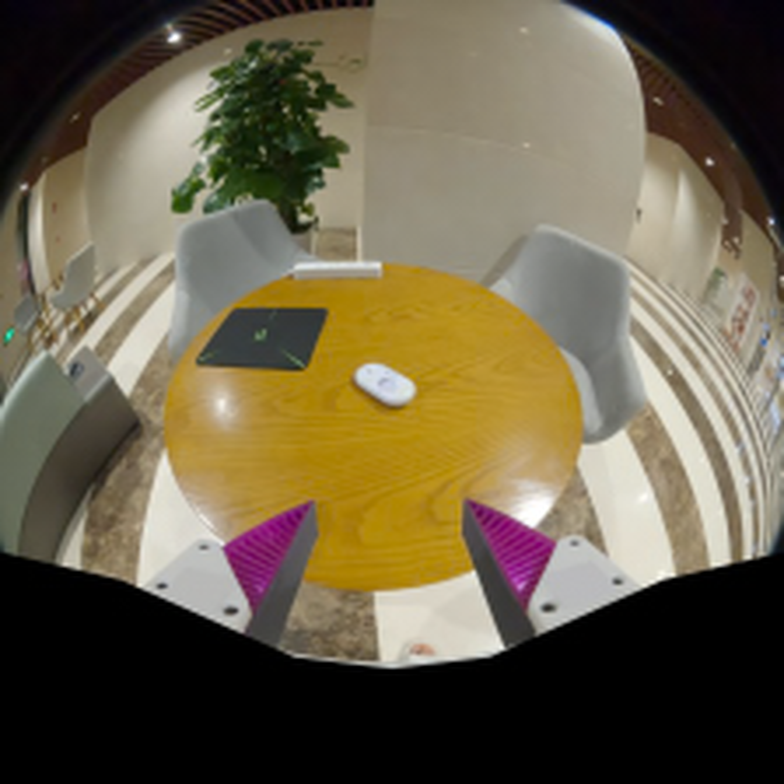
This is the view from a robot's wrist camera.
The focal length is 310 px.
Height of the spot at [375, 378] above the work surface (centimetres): 1.7
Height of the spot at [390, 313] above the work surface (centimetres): 0.0
